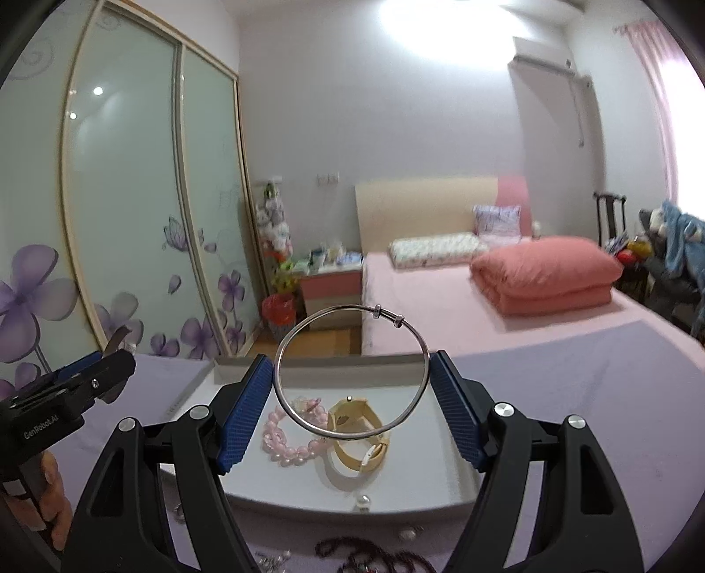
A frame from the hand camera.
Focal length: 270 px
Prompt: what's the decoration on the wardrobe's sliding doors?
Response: purple flowers and a butterfly

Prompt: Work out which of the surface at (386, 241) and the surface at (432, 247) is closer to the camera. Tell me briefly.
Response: Looks like the surface at (432, 247).

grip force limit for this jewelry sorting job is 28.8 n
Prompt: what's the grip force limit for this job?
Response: the grip force limit is 28.8 n.

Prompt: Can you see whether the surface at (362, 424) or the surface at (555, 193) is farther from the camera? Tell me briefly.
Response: Looks like the surface at (555, 193).

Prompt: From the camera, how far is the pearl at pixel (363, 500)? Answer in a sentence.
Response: Its depth is about 16 centimeters.

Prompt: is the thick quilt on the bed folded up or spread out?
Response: the quilt is folded up in a pile on the bed.

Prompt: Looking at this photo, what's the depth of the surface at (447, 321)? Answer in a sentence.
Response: The camera is 106 centimeters from the surface at (447, 321).

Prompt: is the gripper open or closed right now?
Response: the gripper is open, with its fingers spread apart and holding the metal bangle between them.

